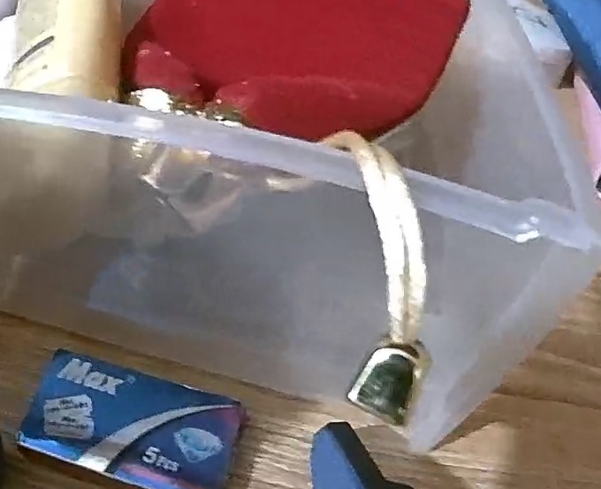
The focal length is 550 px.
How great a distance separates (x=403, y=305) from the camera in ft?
0.22

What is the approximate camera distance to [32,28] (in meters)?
0.11

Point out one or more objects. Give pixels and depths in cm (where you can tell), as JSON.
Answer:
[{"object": "red pouch", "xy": [296, 27], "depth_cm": 12.2}, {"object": "gold cord", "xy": [401, 257]}, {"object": "clear plastic bin", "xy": [499, 274]}]

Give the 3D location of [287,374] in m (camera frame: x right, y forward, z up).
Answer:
(-0.002, 0.122, -0.029)

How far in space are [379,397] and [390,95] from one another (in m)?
0.07

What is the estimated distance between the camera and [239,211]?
0.09 metres

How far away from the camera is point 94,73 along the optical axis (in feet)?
0.35

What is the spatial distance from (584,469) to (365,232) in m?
0.11

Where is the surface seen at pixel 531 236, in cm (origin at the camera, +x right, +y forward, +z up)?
(3.4, 7.4, 0.2)

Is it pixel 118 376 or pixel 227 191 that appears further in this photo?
pixel 118 376

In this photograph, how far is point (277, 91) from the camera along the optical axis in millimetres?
111

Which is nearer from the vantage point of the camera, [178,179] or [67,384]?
[178,179]

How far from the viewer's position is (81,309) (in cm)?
11.9

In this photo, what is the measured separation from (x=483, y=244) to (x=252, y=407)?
0.07m

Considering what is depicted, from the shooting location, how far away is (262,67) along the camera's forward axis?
4.63 inches

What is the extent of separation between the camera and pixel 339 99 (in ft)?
0.37

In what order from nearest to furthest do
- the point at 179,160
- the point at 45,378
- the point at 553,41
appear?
the point at 179,160, the point at 45,378, the point at 553,41

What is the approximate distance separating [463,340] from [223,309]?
1.89 inches
